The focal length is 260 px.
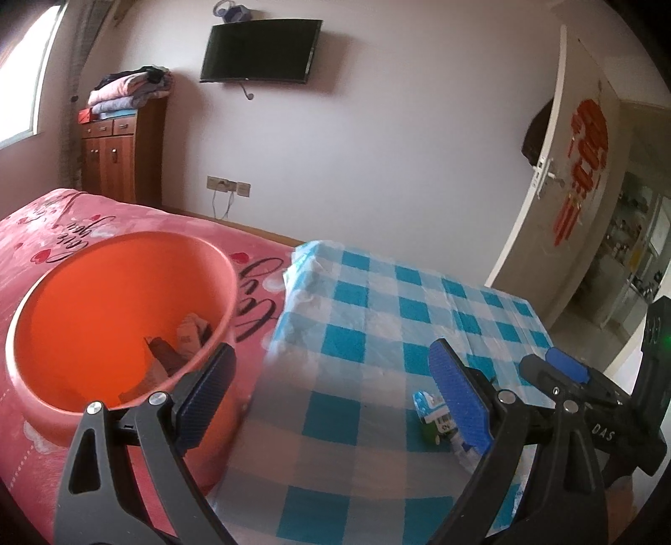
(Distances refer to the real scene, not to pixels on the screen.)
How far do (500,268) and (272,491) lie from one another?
1.31 metres

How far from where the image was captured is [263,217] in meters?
1.66

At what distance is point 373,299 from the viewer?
0.43 meters

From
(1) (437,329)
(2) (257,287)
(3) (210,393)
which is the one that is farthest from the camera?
(2) (257,287)

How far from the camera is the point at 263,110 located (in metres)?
1.29

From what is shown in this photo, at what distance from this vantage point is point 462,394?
0.262ft

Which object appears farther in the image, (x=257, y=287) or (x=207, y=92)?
(x=207, y=92)

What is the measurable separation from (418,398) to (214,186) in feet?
5.83

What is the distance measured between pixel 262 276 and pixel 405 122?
1190mm

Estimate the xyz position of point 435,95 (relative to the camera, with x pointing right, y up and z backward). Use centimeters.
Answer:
(56.9, 98.0, -108.1)

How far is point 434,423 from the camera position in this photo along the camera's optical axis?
233mm

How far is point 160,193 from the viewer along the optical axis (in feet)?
5.49

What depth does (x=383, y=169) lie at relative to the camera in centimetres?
137.2

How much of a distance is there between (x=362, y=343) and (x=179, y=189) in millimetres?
1925

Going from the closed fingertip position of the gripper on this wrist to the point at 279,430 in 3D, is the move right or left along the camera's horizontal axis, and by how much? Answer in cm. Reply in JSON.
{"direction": "left", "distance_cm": 5.1}

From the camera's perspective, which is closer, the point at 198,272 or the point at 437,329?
the point at 198,272

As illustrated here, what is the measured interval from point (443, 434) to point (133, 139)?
6.668 ft

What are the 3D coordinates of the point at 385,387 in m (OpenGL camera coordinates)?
(0.066, -0.139, -0.287)

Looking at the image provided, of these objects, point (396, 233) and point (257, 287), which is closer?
point (257, 287)

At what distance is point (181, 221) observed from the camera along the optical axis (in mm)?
693

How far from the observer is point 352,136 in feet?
4.26

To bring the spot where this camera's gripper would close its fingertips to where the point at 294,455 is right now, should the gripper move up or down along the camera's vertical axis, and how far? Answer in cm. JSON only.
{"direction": "down", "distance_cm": 13.7}

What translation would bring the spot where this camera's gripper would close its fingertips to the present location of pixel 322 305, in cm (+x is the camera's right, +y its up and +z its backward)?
(-1.4, -1.4, -25.7)

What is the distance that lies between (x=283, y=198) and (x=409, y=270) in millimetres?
1220

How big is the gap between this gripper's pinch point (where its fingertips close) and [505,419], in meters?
0.09

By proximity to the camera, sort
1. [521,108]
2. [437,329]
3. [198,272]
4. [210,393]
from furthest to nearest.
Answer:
[521,108] > [437,329] > [198,272] > [210,393]

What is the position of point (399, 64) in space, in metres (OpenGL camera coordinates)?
(0.374, 1.146, -1.025)
